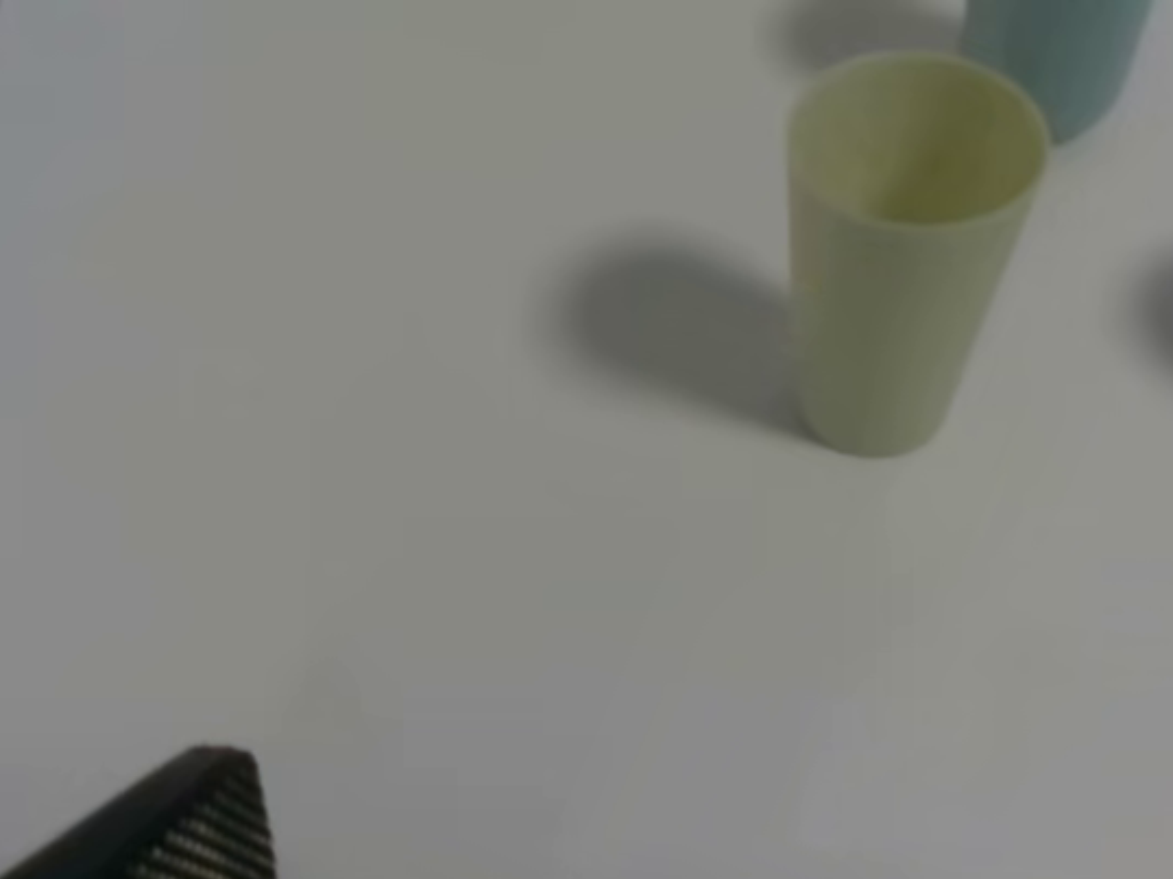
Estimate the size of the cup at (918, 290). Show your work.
Real size ≈ 10.4 cm
Edge pixels: (918, 55), (918, 443)
Size in the image = 443 − 55 = 388 px
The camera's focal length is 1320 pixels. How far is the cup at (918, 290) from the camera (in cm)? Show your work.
Distance from the camera = focal length × real size / size in the image = 1320 × 10.4 / 388 = 35.4 cm
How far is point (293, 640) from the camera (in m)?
0.331
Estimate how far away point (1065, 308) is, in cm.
41.1
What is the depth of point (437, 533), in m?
0.353
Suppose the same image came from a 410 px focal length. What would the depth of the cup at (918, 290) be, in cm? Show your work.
Distance from the camera = focal length × real size / size in the image = 410 × 10.4 / 388 = 11.0 cm
